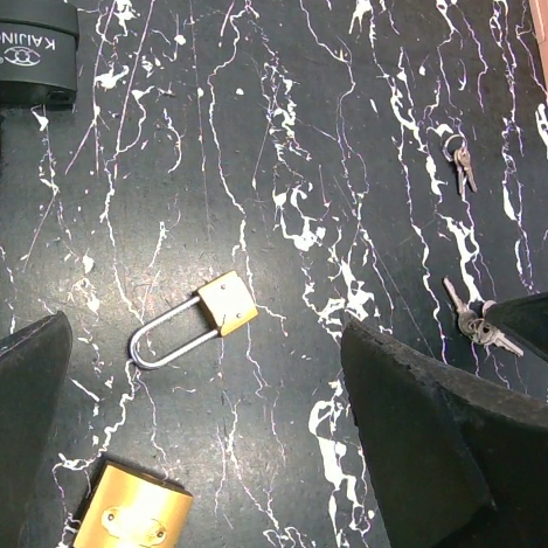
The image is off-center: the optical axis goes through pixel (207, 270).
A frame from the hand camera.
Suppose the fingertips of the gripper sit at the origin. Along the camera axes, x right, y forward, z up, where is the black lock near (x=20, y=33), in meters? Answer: (-0.092, 0.078, 0.138)
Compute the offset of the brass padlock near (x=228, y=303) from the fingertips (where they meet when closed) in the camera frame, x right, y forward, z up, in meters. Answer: (0.013, 0.104, 0.001)
